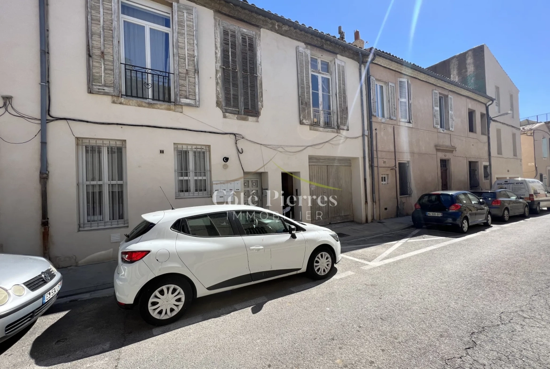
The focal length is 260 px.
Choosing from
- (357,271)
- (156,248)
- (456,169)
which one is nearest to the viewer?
(156,248)

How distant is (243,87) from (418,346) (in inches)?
297

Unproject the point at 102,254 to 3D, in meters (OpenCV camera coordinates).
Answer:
(-3.99, 1.62, 6.09)

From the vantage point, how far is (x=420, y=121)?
13.3 m

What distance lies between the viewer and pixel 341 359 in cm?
255

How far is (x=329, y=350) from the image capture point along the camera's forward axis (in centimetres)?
271

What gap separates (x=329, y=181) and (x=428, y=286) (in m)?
6.33

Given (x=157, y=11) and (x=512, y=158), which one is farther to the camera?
(x=512, y=158)

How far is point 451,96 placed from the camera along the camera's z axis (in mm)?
15203

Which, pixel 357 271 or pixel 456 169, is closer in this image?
pixel 357 271

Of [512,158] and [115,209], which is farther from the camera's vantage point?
[512,158]

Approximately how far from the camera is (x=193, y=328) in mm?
3291

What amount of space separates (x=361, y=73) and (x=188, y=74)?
289 inches

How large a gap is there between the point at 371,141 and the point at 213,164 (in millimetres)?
6958

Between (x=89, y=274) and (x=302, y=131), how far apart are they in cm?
721

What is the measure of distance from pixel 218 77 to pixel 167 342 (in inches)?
265

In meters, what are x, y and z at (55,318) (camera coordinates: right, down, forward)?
(-3.06, 1.87, 3.66)

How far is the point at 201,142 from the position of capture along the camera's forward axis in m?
7.29

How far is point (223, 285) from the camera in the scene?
3.79m

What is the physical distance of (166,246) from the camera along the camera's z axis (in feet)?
11.4

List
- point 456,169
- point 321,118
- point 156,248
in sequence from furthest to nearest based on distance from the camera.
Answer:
point 456,169
point 321,118
point 156,248

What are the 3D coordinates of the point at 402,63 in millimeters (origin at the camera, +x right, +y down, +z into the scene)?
(5911, -5638, 12242)

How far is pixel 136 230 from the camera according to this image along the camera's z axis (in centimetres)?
386
